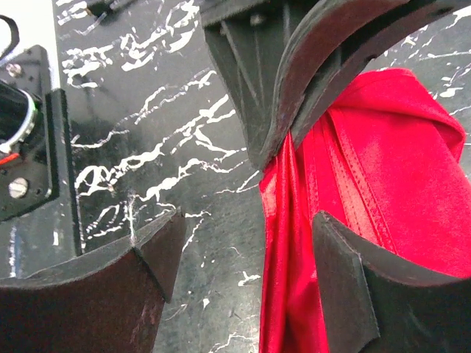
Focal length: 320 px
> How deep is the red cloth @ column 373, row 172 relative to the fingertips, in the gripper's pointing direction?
roughly 5.0cm
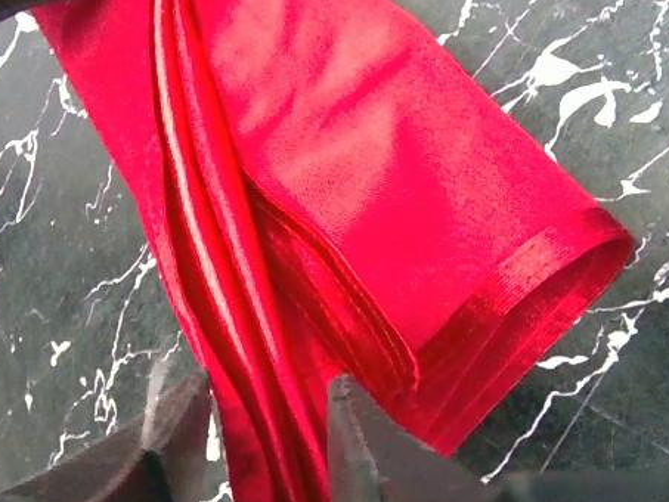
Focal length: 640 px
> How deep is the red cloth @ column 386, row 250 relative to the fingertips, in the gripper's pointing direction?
roughly 3.1cm
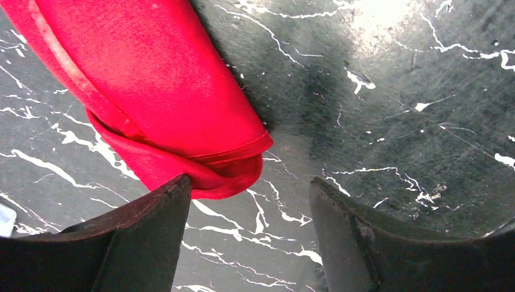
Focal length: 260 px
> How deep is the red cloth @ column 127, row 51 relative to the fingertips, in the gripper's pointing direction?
roughly 3.2cm
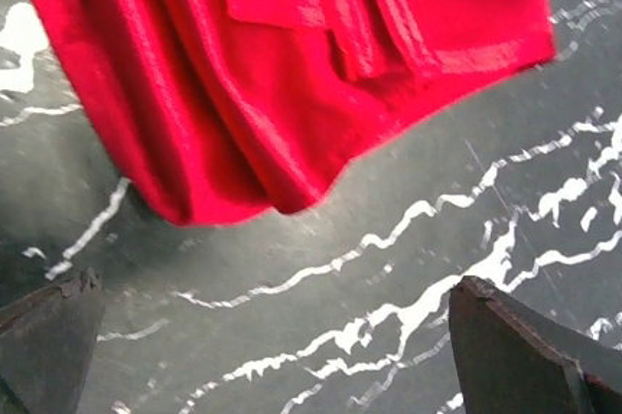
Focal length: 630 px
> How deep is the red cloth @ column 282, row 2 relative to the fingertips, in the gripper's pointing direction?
roughly 7.4cm
